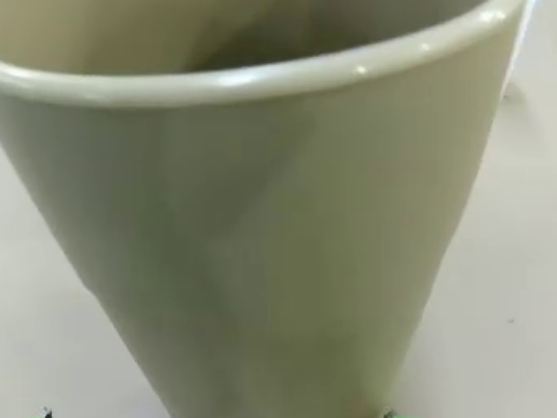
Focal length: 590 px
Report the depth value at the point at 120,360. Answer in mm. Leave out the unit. 209
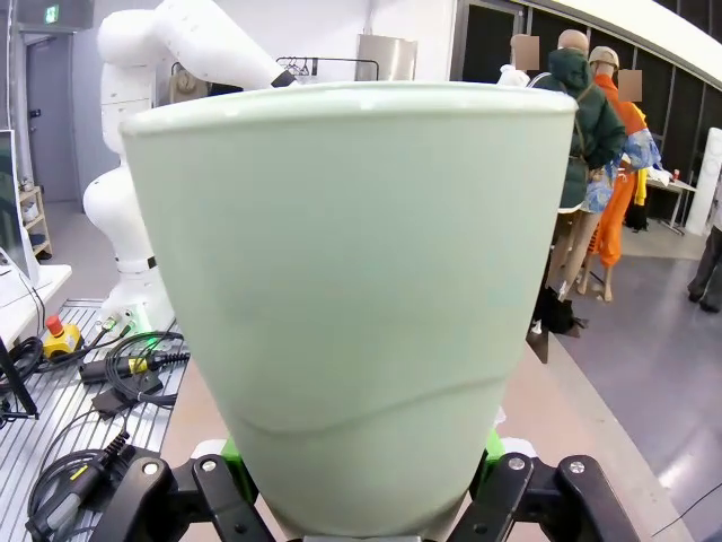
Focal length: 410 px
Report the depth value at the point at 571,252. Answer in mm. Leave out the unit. 2089
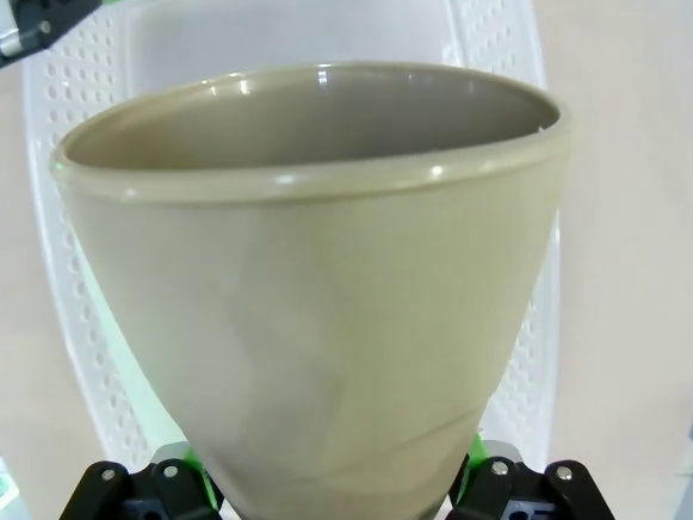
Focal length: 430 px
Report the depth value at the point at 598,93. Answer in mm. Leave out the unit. 209
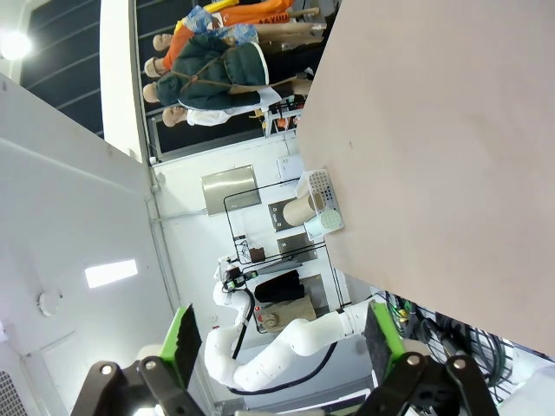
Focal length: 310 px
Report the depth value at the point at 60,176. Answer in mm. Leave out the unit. 2026
